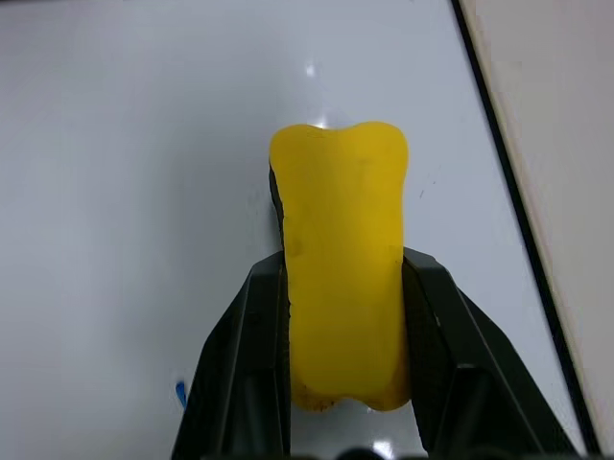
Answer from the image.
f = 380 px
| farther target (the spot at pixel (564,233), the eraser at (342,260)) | the spot at pixel (564,233) |
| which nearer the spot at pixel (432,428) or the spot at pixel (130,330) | the spot at pixel (432,428) |
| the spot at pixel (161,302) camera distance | 11.9 cm |
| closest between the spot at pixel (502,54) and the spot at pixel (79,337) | the spot at pixel (79,337) |
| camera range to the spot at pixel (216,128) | 13.2 cm |
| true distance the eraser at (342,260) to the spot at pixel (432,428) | 3.7 cm |
